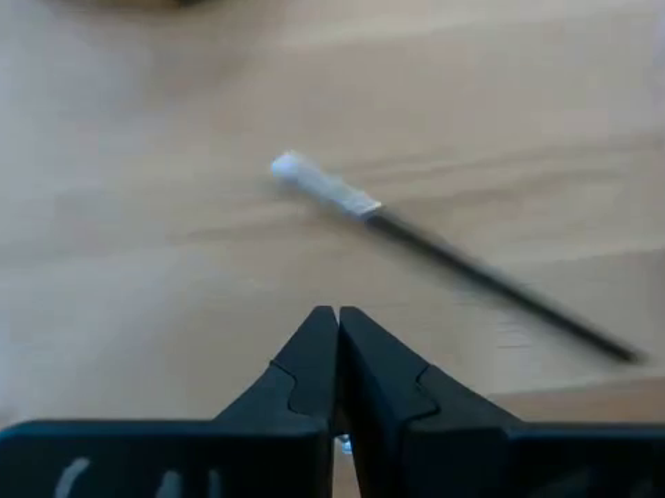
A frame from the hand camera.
Q1. How far is the silver-collared brush located at [450, 263] from where the picture was taken? Use a full sentence.
A1. Measured from the camera, the silver-collared brush located at [450, 263] is 0.141 m away.

Q2. Estimate the distance from the camera to the spot at pixel [190, 345]. Use a full sentence.
A2. From the viewpoint of this photo, the spot at pixel [190, 345] is 0.138 m away.

Q3. How do the spot at pixel [359, 461] and the spot at pixel [171, 133] compare, which is closer to the camera? Use a full sentence.
A3. For the spot at pixel [359, 461] versus the spot at pixel [171, 133], closer to the camera is the spot at pixel [359, 461].

Q4. Estimate how far from the lens the spot at pixel [416, 281] is. Use a full sentence.
A4. The range from the camera to the spot at pixel [416, 281] is 0.141 m.

Q5. From the viewpoint of this shot, is the spot at pixel [545, 317] under 0.07 m away? Answer yes or no.
A5. No

Q6. Distance of the spot at pixel [68, 397] from the lens? Use a full sentence.
A6. Seen from the camera, the spot at pixel [68, 397] lies at a depth of 0.136 m.

